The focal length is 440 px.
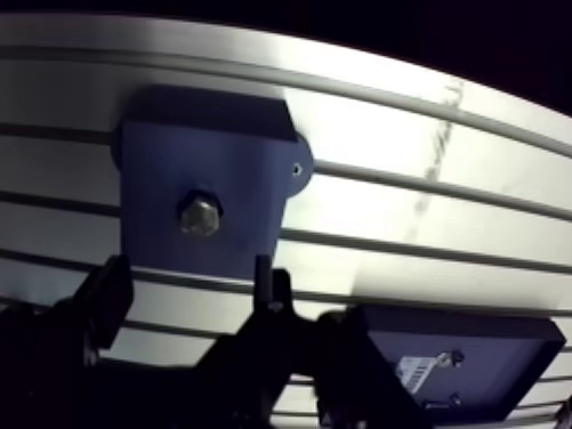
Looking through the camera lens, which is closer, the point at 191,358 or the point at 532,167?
the point at 532,167

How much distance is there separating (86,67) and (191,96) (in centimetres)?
6.9

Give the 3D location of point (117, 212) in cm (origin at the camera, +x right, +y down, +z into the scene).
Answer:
(-11.0, -0.2, 27.1)

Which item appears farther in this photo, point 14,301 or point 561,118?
point 14,301

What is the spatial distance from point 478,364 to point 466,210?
176 mm

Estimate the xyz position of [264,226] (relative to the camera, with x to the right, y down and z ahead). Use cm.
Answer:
(-1.0, 0.5, 19.8)

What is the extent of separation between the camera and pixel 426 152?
26.1cm

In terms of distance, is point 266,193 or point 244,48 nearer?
point 266,193

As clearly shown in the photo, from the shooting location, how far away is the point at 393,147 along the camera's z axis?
0.850 feet

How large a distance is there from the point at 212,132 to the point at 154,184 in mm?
35

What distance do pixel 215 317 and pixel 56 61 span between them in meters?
0.209

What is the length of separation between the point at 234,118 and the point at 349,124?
82 millimetres

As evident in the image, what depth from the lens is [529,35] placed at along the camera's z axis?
3.198 feet

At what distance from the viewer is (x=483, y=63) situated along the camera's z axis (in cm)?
100.0

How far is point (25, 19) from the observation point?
0.200 m

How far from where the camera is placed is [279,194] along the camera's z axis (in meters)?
0.191

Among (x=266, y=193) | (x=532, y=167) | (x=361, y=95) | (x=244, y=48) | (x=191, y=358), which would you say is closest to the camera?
(x=266, y=193)

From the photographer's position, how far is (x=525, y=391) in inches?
14.30

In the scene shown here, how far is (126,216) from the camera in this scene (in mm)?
190

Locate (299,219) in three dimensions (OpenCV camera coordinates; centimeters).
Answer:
(0.9, 0.3, 27.9)

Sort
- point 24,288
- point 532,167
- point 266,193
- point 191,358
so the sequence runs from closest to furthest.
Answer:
1. point 266,193
2. point 532,167
3. point 24,288
4. point 191,358

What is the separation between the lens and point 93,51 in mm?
221

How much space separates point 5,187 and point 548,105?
0.372 m
